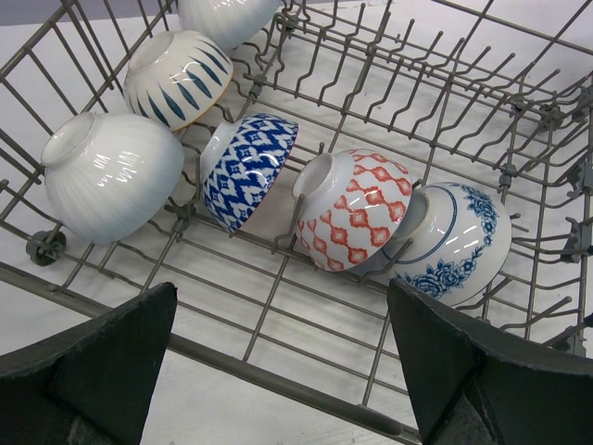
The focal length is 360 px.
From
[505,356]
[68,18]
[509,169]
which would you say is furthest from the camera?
[68,18]

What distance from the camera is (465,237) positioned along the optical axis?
0.27 metres

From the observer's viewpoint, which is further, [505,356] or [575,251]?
[575,251]

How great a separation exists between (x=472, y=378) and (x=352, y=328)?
0.27 meters

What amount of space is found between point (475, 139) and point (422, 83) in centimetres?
9.8

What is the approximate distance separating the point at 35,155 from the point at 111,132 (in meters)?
0.19

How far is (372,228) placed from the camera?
0.897ft

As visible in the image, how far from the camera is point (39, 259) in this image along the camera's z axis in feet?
1.10

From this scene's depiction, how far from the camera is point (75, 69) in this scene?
439mm

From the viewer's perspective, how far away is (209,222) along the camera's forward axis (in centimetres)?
36.5

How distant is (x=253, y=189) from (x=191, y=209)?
0.357ft

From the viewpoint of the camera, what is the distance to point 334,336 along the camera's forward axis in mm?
337

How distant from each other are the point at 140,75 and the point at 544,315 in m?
0.41

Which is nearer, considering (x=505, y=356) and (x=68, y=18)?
(x=505, y=356)

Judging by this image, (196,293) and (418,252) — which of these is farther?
(196,293)

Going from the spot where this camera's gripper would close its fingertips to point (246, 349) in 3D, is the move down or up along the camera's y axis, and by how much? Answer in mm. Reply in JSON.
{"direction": "down", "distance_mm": 89}

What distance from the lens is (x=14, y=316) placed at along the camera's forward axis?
1.085ft

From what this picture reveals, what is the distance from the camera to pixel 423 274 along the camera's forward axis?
0.28m

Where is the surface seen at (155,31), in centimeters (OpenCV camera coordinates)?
(-17.7, -23.2, 42.9)

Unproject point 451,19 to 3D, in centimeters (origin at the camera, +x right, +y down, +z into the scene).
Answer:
(21.4, -29.4, 51.2)

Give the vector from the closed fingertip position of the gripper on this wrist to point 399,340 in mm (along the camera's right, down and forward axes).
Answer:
(44, 18, -17)

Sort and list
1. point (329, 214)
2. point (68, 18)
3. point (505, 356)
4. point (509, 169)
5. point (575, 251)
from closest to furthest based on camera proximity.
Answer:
point (505, 356), point (329, 214), point (575, 251), point (509, 169), point (68, 18)

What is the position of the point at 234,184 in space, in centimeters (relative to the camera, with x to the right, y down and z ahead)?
(-5.2, -3.1, 28.0)

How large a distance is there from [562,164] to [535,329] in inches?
7.66

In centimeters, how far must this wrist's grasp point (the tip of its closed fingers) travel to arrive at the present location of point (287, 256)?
20.5

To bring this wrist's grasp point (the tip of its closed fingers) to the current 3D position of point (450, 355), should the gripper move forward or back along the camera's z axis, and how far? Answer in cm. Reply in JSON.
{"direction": "back", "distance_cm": 5.9}

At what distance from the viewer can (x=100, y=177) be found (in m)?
0.27
